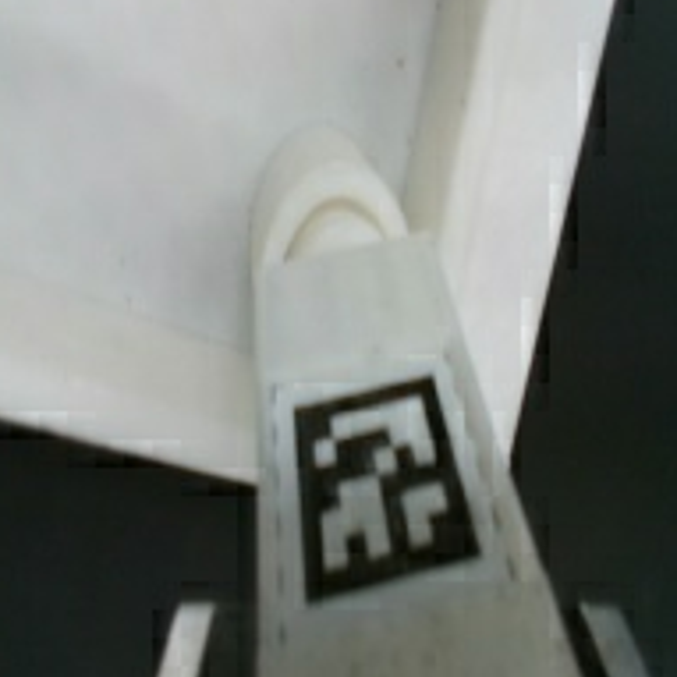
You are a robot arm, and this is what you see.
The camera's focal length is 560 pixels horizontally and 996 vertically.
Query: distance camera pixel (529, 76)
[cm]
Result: 11.1 centimeters.
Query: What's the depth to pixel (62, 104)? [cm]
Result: 12.0 centimeters.
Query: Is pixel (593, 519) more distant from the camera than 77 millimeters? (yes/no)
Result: Yes.
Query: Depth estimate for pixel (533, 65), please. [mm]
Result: 111 millimeters.
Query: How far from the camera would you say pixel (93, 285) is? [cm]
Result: 12.8 centimeters.
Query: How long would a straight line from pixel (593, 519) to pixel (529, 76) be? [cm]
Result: 9.7 centimeters.
